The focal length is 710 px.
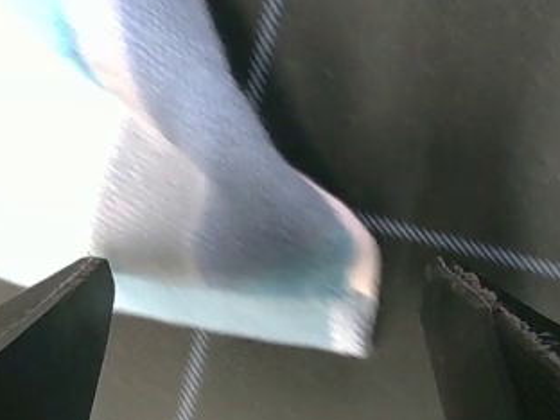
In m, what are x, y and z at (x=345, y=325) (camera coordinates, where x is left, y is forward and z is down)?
(-0.014, 0.152, 0.025)

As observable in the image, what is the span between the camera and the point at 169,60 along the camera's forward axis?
5.53 inches

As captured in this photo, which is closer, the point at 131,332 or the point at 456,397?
the point at 456,397

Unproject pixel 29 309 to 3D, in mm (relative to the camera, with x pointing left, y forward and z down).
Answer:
(40, 112, 16)

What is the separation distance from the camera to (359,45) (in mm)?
146

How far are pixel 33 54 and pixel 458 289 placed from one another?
10.0 centimetres

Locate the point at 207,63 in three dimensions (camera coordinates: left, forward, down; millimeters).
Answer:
(15, 144, -30)

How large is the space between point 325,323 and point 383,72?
55 millimetres

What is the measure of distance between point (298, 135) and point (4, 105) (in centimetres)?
6.6

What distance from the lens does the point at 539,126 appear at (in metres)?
0.142

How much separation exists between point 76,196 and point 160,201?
21 mm

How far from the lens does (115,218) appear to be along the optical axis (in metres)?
0.151

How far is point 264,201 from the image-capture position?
14.6cm

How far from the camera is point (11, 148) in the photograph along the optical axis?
157 mm

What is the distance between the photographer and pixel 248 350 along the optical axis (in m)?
0.165

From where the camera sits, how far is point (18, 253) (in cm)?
16.6

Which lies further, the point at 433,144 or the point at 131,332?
the point at 131,332

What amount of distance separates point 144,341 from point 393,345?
0.194 ft

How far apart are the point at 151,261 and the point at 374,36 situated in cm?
6.7

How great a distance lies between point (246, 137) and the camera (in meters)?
0.145
